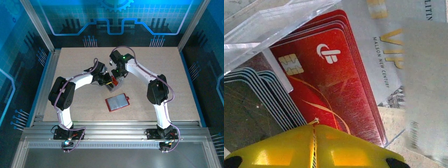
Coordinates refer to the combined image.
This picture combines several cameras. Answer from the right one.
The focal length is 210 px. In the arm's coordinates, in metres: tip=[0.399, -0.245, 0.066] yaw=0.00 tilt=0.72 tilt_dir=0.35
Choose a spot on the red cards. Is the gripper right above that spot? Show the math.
Red cards: at (321, 69)
Spot straight below the gripper: (300, 125)
Gap right in the picture ≈ 0.005 m
Gap up in the picture ≈ 0.029 m
Picture right, in the arm's axes = (cos(yaw), sin(yaw)) = (cos(0.00), sin(0.00)) = (1.000, 0.000)
Picture up, in the arm's axes = (-sin(yaw), cos(yaw)) = (0.000, 1.000)
Move = gap right * picture right + gap up * picture up = 0.005 * (1.000, 0.000) + 0.029 * (0.000, 1.000) = (0.005, 0.029) m
Target = tip + move = (0.399, -0.245) + (0.005, 0.029) = (0.404, -0.216) m
Length of the move = sqrt(0.005^2 + 0.029^2) = 0.029 m
Lined up (within 0.02 m)? 0.029 >= 0.02, so no
